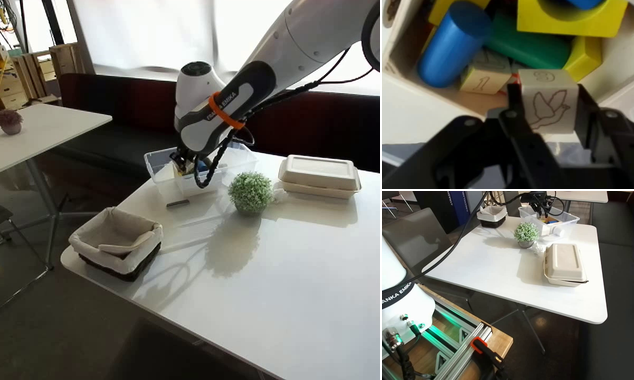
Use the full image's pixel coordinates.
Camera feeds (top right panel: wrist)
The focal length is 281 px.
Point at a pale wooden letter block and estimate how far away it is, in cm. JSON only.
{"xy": [549, 109], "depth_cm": 15.0}
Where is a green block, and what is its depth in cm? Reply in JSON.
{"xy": [527, 44], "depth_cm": 19.4}
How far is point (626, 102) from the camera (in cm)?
25.5
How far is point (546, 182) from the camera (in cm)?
7.8
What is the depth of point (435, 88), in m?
0.202
